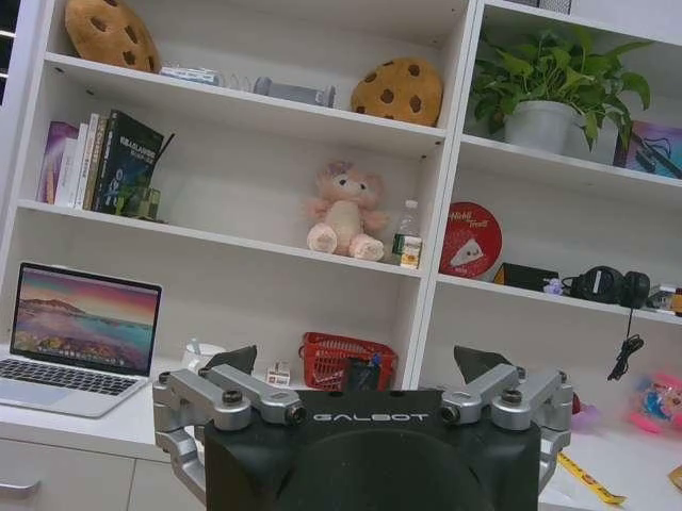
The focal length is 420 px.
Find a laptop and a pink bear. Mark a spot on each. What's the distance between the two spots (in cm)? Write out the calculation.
Laptop: pixel (83, 329), depth ≈ 87.6 cm
Pink bear: pixel (344, 213), depth ≈ 111.3 cm
Gap in the image plane ≈ 62.1 cm
Depth gap = 111.3 − 87.6 = 23.7 cm
Total distance = √(gap in the image plane² + depth gap²) = √(62.1² + 23.7²) = 66.5 cm
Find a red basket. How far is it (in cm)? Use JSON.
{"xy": [327, 351], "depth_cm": 104.5}
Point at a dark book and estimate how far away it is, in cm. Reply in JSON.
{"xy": [131, 143], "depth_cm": 108.0}
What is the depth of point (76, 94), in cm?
108.7
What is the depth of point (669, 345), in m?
1.296
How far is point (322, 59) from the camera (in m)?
1.213
